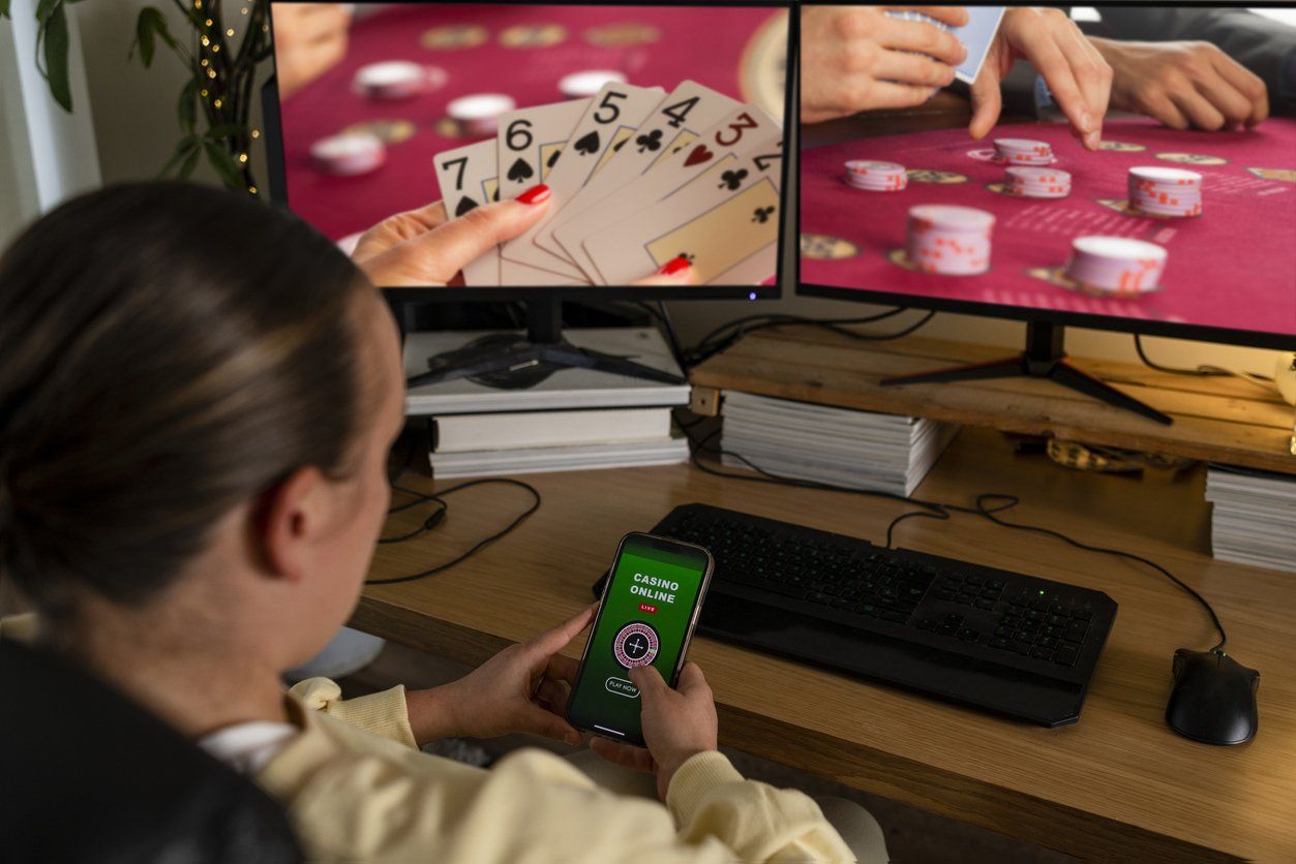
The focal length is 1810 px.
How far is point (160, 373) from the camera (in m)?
1.02
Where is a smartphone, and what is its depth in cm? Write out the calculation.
Pixel: (638, 629)
Opposite edges: (594, 731), (676, 542)
Apparent size = √((676 - 594)² + (731 - 542)²) = 206 px
True size ≈ 15.8 cm
Distance = focal length · true size / apparent size = 1810 · 15.8 / 206 = 138.8 cm
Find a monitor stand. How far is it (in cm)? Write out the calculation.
Pixel: (1040, 368)
Opposite edges: (884, 378), (1172, 420)
Apparent size = √((1172 - 884)² + (420 - 378)²) = 291 px
True size ≈ 27.8 cm
Distance = focal length · true size / apparent size = 1810 · 27.8 / 291 = 172.9 cm
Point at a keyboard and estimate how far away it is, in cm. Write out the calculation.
Pixel: (898, 613)
Opposite edges: (595, 586), (1096, 664)
Apparent size = √((1096 - 595)² + (664 - 586)²) = 507 px
True size ≈ 40.3 cm
Distance = focal length · true size / apparent size = 1810 · 40.3 / 507 = 143.9 cm
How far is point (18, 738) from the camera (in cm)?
102.6
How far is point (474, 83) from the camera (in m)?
1.75
